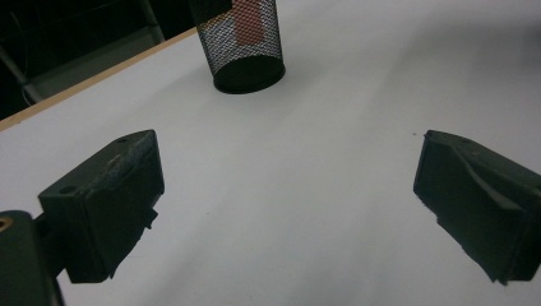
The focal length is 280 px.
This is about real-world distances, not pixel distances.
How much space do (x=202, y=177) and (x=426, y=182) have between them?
15.7 cm

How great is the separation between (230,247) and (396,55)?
0.274m

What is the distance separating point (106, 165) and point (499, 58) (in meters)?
0.347

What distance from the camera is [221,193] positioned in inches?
7.51

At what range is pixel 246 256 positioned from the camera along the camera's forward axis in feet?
0.497

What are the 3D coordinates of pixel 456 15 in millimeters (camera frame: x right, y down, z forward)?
(247, -183, 366)

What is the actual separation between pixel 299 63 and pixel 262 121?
12.1 cm

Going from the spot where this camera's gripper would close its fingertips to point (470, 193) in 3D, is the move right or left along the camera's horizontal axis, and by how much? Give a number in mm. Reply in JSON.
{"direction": "right", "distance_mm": 44}

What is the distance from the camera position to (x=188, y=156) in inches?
8.95

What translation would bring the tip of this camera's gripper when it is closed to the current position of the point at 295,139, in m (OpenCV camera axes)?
(0.015, -0.006, 0.115)

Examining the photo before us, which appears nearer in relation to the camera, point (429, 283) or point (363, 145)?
point (429, 283)

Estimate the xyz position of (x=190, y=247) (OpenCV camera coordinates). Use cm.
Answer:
(-4.7, 5.6, 16.2)

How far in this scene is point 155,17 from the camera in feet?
5.255

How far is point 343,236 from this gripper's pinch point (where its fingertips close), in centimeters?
7.6

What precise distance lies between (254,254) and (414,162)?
120 mm

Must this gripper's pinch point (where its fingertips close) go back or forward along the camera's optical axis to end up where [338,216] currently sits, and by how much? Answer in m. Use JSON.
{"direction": "forward", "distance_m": 0.055}

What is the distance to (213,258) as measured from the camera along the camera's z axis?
15.4cm

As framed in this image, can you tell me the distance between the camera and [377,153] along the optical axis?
0.196 meters

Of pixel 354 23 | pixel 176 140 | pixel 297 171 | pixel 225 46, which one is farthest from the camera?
pixel 354 23

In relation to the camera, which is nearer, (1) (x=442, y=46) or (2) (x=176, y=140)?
(2) (x=176, y=140)

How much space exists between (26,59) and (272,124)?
168.6 cm

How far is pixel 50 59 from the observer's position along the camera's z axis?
1437mm

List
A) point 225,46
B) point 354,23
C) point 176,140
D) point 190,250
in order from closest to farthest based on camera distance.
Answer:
point 190,250, point 176,140, point 225,46, point 354,23

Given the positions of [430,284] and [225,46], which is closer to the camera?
[430,284]

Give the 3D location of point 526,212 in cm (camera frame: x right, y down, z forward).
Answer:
(5.2, 1.2, 5.6)

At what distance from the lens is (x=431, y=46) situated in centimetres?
30.9

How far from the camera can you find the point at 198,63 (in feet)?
1.247
